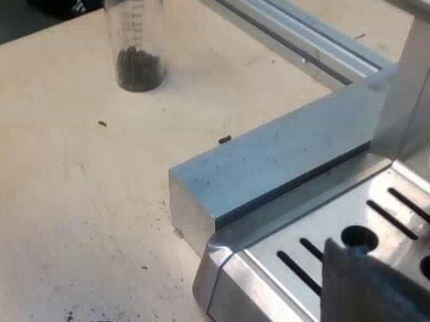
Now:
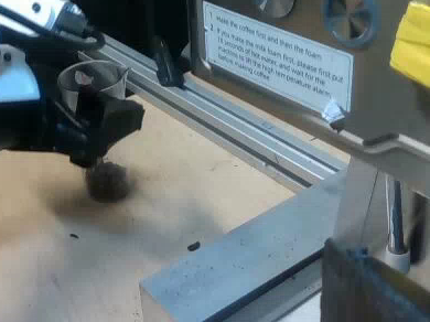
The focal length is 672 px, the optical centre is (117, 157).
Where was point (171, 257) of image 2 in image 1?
[201, 148]
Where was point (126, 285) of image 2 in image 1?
[153, 174]
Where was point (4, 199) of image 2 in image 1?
[33, 83]
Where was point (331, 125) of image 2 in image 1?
out of view
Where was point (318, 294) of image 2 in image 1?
[353, 190]
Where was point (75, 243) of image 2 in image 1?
[103, 130]
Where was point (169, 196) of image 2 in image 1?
[202, 89]
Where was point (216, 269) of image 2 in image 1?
[249, 160]
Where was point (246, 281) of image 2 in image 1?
[279, 174]
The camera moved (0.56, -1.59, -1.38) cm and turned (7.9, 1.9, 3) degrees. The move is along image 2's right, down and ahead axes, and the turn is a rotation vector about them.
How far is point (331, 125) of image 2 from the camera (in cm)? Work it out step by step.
In image 1: out of view, so can't triangulate
Depth by eye ≈ 22.2 cm
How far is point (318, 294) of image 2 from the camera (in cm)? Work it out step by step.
In image 1: (353, 190)
Lens distortion: small
With the camera's turn undone = (353, 190) rotated by (-7.9, -1.9, -3) degrees = (335, 271)
Parallax in y = 271 − 294 = -23 px
Pixels from centre = 271 − 157 = 114 px
Depth = (focal length × move down − pixels from centre × move ahead) ÷ parallax = (672 × (-1.59) − 114 × (-1.38)) ÷ (-23) = (-1068.48 − (-157.32)) ÷ (-23) = -911.16 ÷ (-23) = 39.6 cm
